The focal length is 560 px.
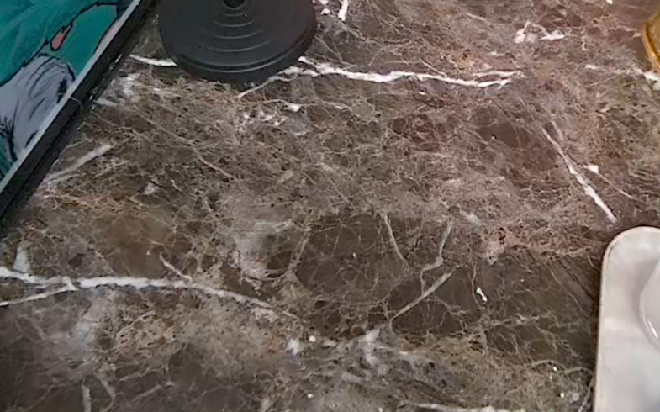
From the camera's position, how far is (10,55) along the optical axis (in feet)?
1.47

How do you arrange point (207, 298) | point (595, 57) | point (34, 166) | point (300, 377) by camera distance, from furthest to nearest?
point (34, 166), point (595, 57), point (207, 298), point (300, 377)

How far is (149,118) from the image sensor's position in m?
0.43

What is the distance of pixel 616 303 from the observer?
32.8cm

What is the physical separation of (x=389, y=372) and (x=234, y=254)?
0.12m

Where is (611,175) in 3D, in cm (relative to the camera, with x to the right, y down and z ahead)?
(20.3, -2.0, 37.7)

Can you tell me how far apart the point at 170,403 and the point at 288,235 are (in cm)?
10.6

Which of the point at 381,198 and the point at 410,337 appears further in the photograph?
the point at 381,198

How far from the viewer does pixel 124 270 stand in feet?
1.24

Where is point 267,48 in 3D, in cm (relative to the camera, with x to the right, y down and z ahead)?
(-4.2, -10.9, 43.2)

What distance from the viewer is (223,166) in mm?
407

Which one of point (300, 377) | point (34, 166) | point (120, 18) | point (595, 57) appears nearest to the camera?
point (300, 377)

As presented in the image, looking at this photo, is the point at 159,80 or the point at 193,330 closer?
the point at 193,330

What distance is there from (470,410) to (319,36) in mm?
284

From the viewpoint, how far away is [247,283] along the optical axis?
367 millimetres

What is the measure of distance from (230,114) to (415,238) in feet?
0.52

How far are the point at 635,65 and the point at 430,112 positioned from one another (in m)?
0.18

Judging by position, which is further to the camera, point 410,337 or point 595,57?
point 595,57

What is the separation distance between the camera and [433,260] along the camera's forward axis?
361 millimetres

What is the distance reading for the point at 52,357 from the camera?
14.15 inches

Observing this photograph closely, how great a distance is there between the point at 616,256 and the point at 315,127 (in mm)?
223

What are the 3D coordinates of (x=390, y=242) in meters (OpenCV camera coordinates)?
(0.041, 0.021, 0.370)

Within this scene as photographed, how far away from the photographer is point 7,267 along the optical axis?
38.7 centimetres
